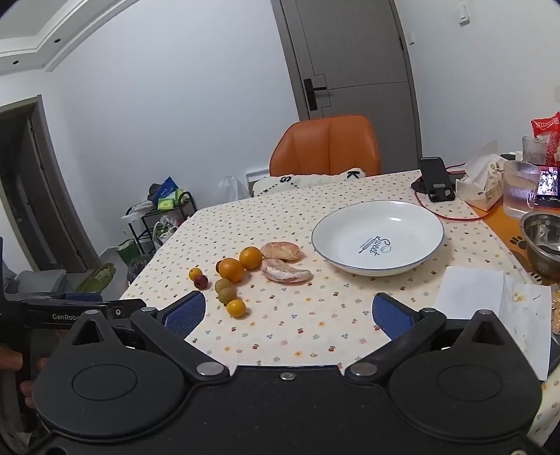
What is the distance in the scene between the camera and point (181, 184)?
2.07 meters

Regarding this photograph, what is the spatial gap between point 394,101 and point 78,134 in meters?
2.87

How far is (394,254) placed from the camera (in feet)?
1.22

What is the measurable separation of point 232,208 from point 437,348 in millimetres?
689

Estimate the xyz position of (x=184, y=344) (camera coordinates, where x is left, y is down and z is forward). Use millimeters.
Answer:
(30, 33, 66)

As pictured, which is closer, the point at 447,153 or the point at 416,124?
the point at 447,153

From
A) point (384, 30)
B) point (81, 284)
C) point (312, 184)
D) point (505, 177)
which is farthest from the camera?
point (81, 284)

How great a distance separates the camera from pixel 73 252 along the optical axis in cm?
223.6

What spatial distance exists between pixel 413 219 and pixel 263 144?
164.8cm

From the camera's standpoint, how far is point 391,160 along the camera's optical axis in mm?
1848

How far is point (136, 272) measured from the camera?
184.5 cm

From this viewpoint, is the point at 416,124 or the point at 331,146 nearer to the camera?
the point at 331,146

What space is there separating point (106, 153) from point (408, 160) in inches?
104.20

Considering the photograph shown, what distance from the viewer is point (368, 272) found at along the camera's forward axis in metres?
0.31

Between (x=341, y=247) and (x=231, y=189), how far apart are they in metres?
1.50

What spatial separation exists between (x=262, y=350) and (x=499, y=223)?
461mm

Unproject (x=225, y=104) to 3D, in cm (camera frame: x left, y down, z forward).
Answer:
(46.2, -93.9, 173.9)

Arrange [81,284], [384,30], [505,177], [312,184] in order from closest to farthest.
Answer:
[505,177]
[312,184]
[384,30]
[81,284]

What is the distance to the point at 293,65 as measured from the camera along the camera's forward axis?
1.57m

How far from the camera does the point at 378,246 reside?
15.81 inches

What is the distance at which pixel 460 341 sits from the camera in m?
0.06

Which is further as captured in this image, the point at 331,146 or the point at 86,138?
the point at 86,138

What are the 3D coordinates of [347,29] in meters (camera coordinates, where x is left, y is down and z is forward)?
(-0.416, -1.420, 1.401)
